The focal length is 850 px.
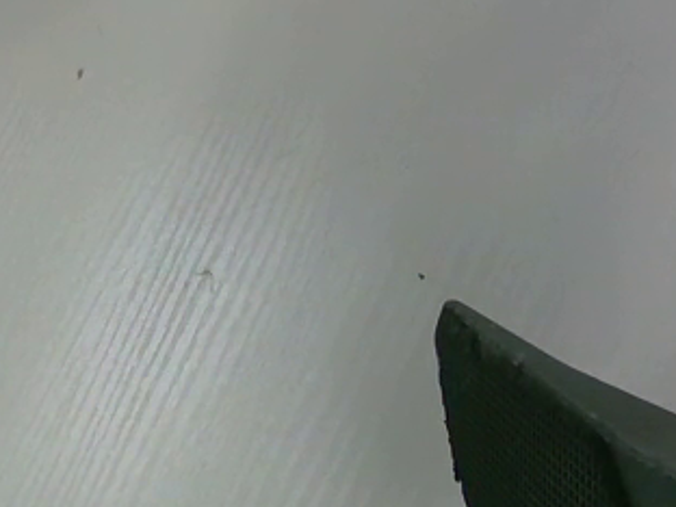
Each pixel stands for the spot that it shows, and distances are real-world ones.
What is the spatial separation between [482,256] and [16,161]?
0.159 m

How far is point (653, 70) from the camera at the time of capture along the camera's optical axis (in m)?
0.256

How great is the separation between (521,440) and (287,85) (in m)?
0.180

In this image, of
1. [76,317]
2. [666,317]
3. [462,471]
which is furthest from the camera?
[76,317]

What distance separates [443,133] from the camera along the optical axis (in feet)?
0.862

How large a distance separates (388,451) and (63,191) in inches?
5.32

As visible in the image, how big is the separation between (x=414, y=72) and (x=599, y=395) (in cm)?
17.4

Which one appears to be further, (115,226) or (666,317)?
(115,226)

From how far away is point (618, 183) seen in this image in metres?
0.255

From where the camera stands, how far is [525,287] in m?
0.256

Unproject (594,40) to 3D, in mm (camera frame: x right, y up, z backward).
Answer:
(75, 63, -258)

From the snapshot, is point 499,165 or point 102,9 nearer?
point 499,165

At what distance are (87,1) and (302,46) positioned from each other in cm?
7.9

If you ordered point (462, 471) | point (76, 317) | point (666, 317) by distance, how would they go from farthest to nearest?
point (76, 317) > point (666, 317) > point (462, 471)

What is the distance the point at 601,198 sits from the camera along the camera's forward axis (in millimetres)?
255

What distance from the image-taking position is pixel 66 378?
10.79 inches

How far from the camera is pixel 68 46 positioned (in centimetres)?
28.3

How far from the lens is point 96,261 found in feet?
0.904

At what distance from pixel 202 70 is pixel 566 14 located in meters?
0.114

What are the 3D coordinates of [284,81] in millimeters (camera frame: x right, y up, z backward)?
(-17, 55, -271)

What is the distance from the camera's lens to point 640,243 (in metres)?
0.253

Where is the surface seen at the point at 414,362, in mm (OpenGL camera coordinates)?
(22, -32, -259)

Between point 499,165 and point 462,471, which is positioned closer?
point 462,471
